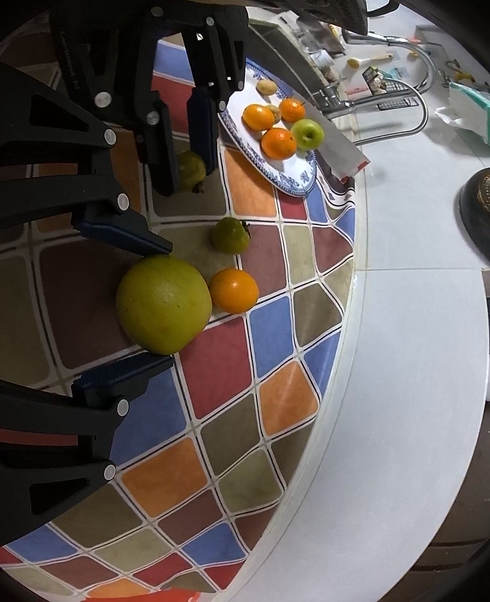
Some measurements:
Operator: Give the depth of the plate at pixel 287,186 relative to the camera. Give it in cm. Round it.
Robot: about 23 centimetres
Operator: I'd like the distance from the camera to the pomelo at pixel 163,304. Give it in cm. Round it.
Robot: about 9 centimetres
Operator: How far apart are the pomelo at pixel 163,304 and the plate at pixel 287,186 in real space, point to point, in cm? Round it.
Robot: about 21 centimetres
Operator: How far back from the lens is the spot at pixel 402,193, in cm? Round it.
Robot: about 29 centimetres
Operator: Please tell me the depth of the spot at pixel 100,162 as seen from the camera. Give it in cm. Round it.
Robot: about 6 centimetres
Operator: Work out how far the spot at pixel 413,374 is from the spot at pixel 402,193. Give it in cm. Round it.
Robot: about 31 centimetres
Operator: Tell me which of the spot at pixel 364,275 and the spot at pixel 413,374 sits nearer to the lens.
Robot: the spot at pixel 413,374
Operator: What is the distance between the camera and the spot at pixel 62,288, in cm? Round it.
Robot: about 10 centimetres
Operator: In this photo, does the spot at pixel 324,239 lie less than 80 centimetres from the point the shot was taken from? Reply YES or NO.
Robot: YES
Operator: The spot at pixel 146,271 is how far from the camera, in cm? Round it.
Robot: about 10 centimetres
